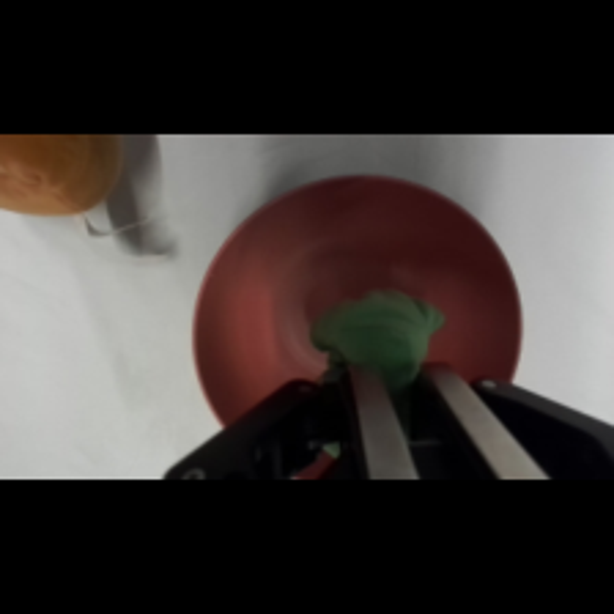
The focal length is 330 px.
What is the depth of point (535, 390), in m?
0.240
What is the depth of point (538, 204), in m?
0.213
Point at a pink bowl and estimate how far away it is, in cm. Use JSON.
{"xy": [275, 280], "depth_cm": 21.2}
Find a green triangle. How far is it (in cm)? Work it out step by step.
Pixel: (382, 330)
Edges: (329, 311), (427, 356)
Size in pixels = √((427 − 329)² + (356 − 311)²) = 108 px
Actual size ≈ 4.3 cm
Depth = focal length × actual size / size in pixels = 330 × 4.3 / 108 = 13.1 cm
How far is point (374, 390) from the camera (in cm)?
10.1
